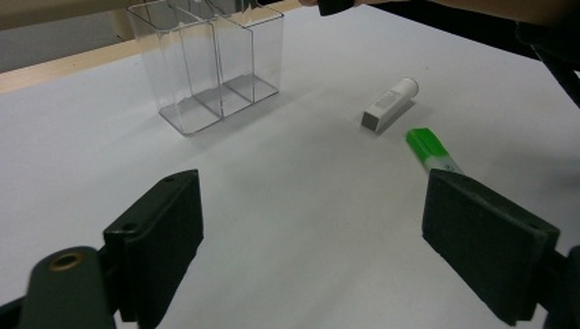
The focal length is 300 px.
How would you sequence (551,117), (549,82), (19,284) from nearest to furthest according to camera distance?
1. (19,284)
2. (551,117)
3. (549,82)

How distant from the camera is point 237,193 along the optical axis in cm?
24.1

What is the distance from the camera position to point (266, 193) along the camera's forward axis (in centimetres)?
24.3

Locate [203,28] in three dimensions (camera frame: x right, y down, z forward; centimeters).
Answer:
(-6.8, -10.8, 23.3)

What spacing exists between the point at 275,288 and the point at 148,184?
135 millimetres

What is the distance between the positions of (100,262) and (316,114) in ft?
0.926

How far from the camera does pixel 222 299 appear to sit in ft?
0.597

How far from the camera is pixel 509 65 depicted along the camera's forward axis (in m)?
0.445

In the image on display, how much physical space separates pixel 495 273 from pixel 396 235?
0.508ft

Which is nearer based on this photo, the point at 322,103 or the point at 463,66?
the point at 322,103

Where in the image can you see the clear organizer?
(208, 62)

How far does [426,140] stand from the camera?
0.280 meters

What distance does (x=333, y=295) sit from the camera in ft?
0.617

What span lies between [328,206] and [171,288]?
174mm

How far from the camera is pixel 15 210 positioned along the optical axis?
0.216 metres

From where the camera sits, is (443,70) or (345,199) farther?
(443,70)

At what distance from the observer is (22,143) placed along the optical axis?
26.6 centimetres

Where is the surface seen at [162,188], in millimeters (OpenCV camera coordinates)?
(-36, 7, 83)
